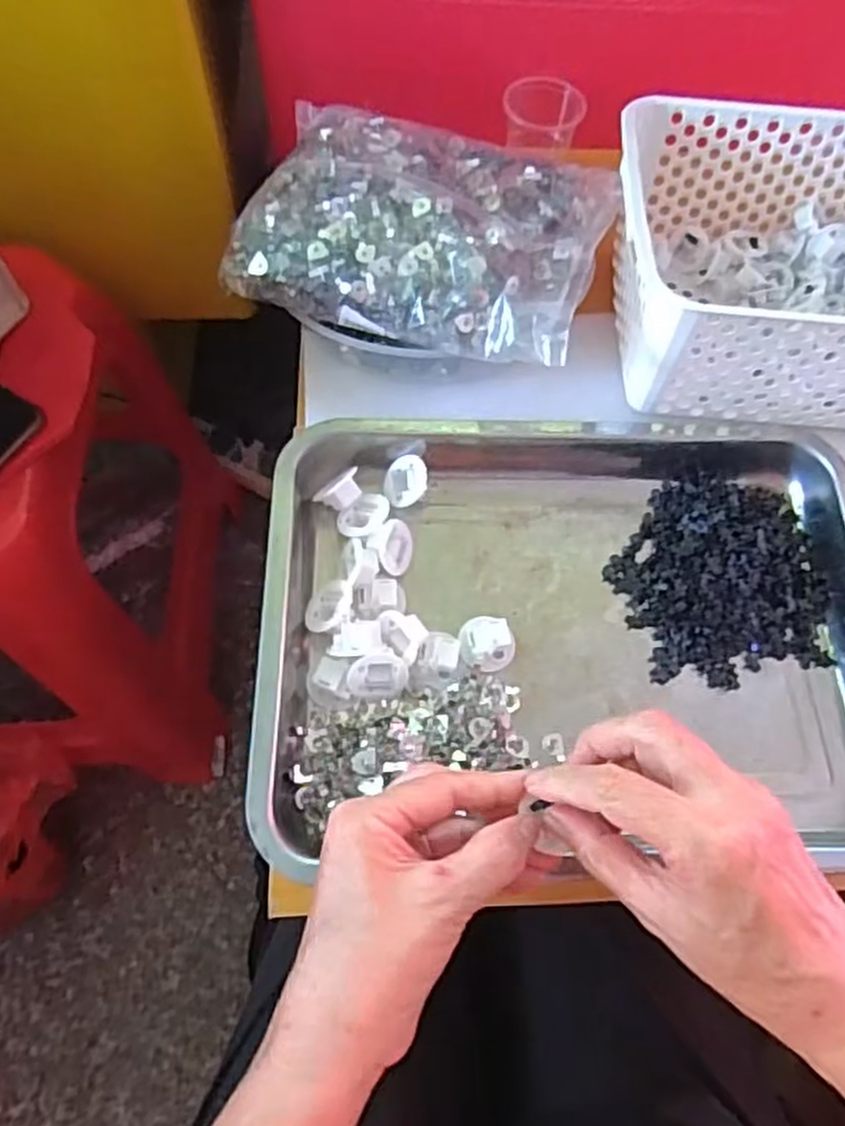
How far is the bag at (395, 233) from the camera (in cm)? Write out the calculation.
Edge pixels: (246, 203), (589, 286)
True size ≈ 24.4 cm
Size in the image = √((589 - 246)² + (286 - 203)²) = 353 px
Focal length ≈ 760 px
Distance from the camera = focal length · true size / size in the image = 760 · 24.4 / 353 = 52.5 cm
